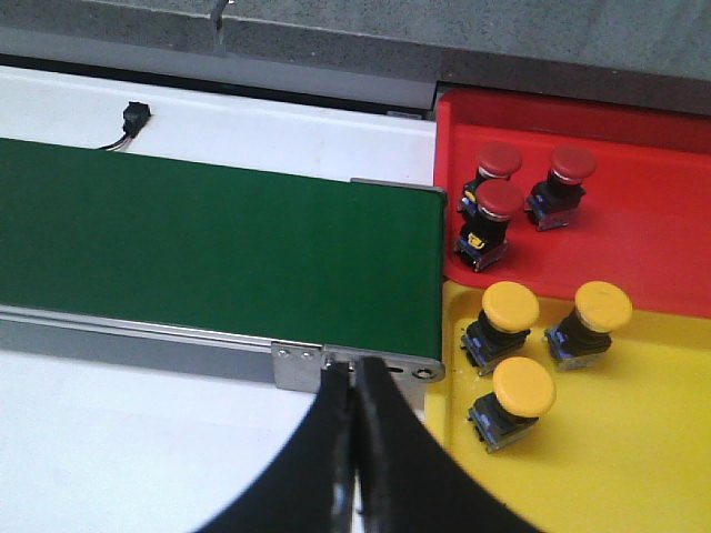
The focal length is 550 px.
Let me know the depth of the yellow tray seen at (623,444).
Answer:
39.0 centimetres
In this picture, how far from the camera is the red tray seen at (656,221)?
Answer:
52.3 centimetres
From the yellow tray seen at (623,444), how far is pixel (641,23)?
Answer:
42.3 centimetres
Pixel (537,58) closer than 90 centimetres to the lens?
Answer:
yes
